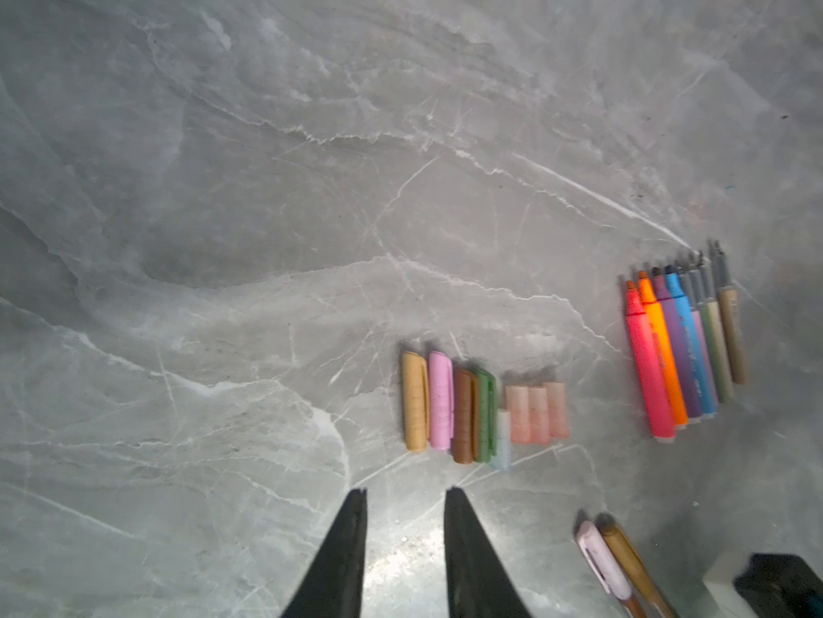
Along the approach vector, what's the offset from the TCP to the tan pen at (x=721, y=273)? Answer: 23.4 centimeters.
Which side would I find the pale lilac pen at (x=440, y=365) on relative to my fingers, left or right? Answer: Right.
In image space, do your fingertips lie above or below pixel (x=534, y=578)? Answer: Above.
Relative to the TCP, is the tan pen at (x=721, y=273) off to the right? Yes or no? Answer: Yes.
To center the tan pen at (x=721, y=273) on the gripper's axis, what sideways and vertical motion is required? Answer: Right 29.2 centimeters and down 2.4 centimeters.
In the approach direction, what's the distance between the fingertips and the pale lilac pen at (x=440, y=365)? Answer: 12.7 centimeters.
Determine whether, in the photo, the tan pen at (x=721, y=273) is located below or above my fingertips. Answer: Above.
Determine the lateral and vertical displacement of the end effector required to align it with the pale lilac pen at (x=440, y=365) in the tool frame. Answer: Right 2.3 centimeters and down 4.3 centimeters.
